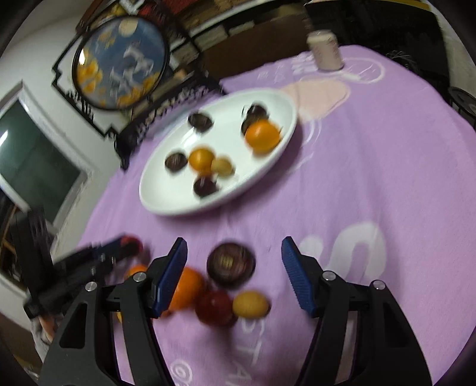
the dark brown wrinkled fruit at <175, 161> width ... 3.6 cm
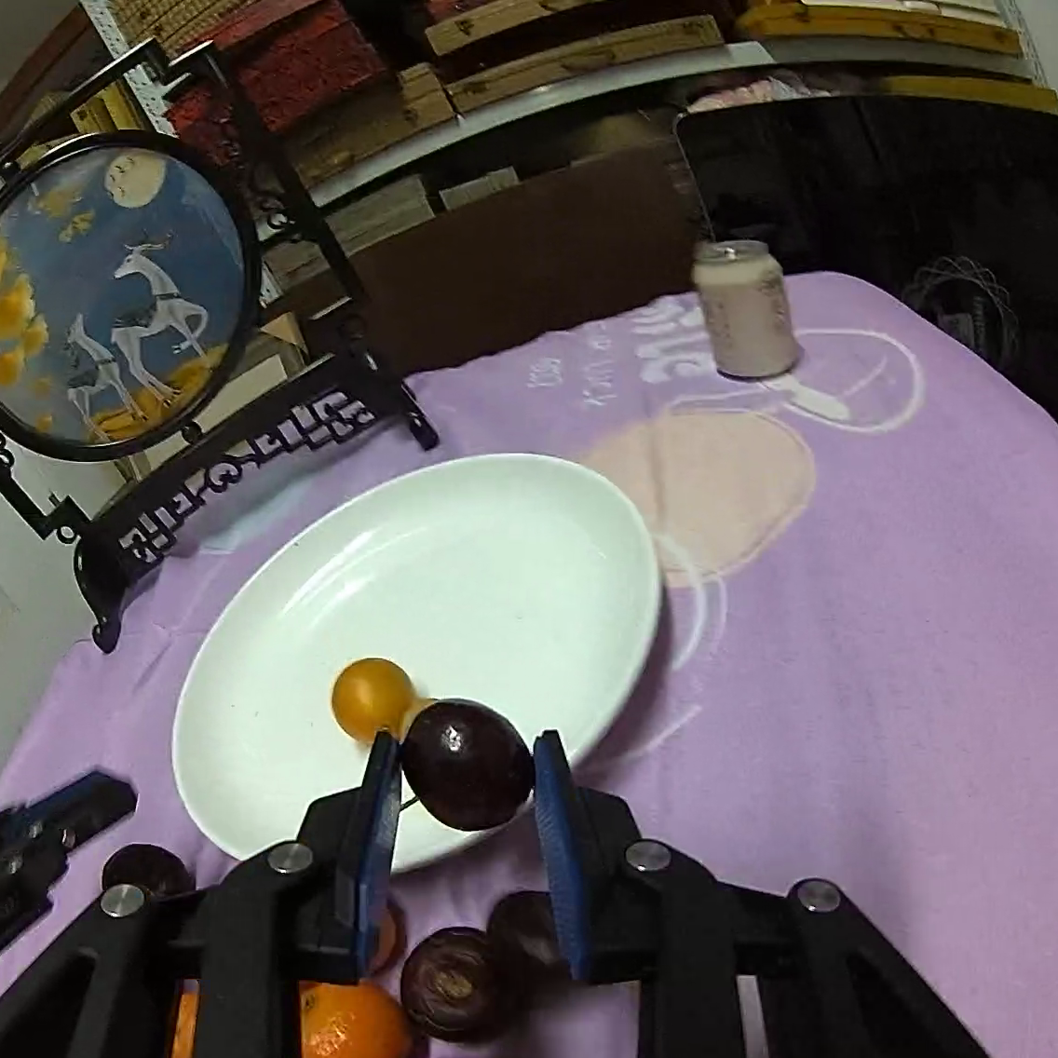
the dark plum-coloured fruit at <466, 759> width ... 3.0 cm
